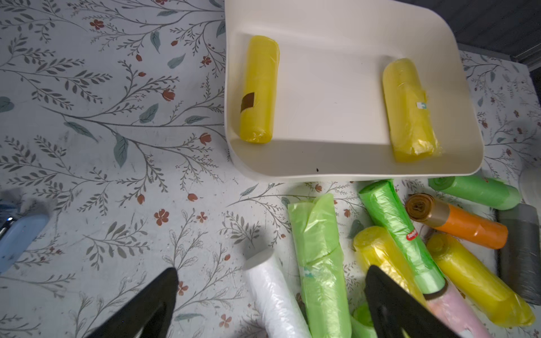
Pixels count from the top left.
Input: How wide is the yellow roll @ column 263, row 51, for grasping purposes? Roughly is fine.
Output: It measures about 4 cm.
Input: i need the depth for the white roll @ column 277, row 304
Roughly is fine.
Output: It's about 19 cm away.
Input: How long is the yellow roll @ column 263, row 51 from one end to the other? Roughly is fine.
Output: I make the yellow roll @ column 263, row 51 about 14 cm.
Input: Say the depth of the yellow roll @ column 263, row 51. Roughly is fine.
Output: Depth: 25 cm.
